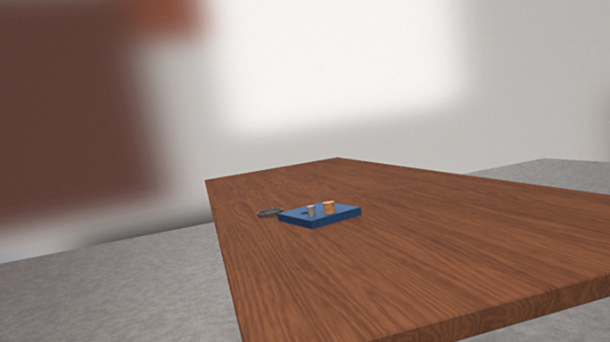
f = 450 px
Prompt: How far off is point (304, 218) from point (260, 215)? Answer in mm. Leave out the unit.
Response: 193

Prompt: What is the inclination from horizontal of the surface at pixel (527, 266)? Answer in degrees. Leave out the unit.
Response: 0

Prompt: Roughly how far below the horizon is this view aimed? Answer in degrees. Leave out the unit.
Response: 6

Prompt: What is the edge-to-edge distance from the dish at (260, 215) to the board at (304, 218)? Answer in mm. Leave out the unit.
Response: 52

